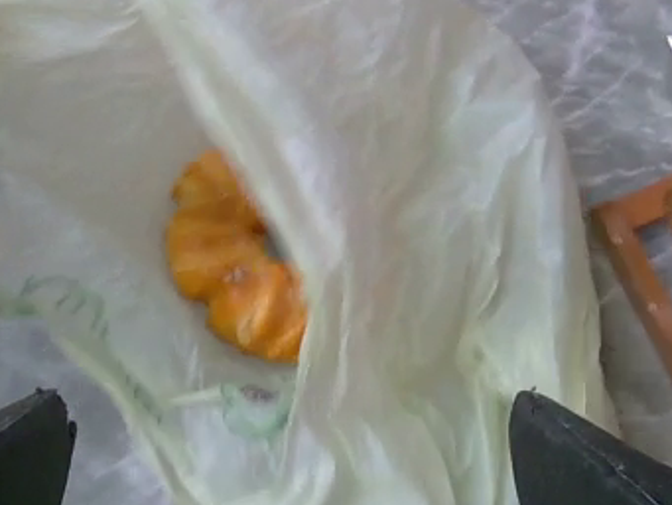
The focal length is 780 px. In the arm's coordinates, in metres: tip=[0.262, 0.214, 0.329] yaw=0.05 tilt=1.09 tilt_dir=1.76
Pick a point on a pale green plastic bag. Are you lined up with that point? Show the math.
Pale green plastic bag: pixel (341, 488)
Going straight down, the gripper lands at: (436, 444)
Error right in the image ≈ -0.038 m
Error up in the image ≈ -0.019 m
Image right, in the arm's axes = (cos(yaw), sin(yaw)) = (cos(0.05), sin(0.05)) = (0.999, 0.050)
Image up, in the arm's axes = (-sin(yaw), cos(yaw)) = (-0.050, 0.999)
Move = error right × image right + error up × image up = -0.038 × (0.999, 0.050) + (-0.019) × (-0.050, 0.999) = (-0.037, -0.021) m
Goal = tip + move = (0.262, 0.214) + (-0.037, -0.021) = (0.225, 0.193) m
Distance to move = √((-0.037)² + (-0.021)²) = 0.043 m
Lined up (within 0.02 m)? 0.043 ≥ 0.02, so no
